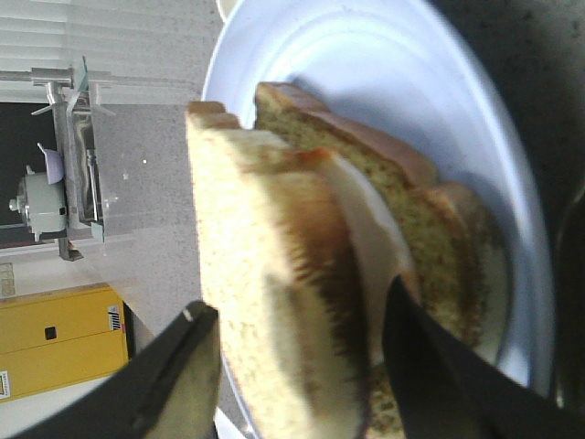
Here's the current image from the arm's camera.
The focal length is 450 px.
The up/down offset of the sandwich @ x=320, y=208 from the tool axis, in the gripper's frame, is 2.7 centimeters up.
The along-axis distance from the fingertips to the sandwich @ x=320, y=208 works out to 1.9 centimeters.
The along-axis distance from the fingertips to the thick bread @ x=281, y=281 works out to 0.9 centimeters.
